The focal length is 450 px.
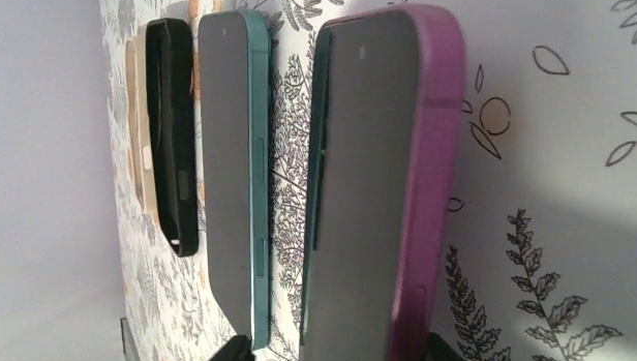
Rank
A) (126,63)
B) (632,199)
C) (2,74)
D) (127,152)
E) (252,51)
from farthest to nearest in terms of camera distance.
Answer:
(2,74)
(127,152)
(126,63)
(252,51)
(632,199)

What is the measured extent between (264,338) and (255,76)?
4.48 inches

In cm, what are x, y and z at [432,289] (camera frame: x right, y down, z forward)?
(2.4, 2.3, 9.2)

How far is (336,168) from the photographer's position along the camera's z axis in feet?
0.381

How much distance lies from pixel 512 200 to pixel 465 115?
0.020 metres

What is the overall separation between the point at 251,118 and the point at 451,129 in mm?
100

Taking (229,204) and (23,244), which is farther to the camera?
(23,244)

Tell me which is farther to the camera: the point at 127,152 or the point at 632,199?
the point at 127,152

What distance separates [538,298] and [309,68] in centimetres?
10.0

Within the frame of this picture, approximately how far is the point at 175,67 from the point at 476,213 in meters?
0.221

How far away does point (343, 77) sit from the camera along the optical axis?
0.358ft

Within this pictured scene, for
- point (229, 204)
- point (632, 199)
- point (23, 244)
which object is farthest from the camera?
point (23, 244)

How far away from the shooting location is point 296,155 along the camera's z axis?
16.1 cm

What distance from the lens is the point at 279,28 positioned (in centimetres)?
16.5

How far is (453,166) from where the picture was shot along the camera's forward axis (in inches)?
3.40

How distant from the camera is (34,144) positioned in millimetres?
718

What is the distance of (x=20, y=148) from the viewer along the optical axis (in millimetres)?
710

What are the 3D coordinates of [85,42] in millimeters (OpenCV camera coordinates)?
(-367, -216, 717)

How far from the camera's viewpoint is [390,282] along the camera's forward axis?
0.303 feet

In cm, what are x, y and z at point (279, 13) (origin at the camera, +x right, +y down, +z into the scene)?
(-1.4, -6.0, 16.4)

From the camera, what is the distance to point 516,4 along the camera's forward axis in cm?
8.1

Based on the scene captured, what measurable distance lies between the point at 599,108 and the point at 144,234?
1.641ft

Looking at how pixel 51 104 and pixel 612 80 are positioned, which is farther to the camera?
pixel 51 104
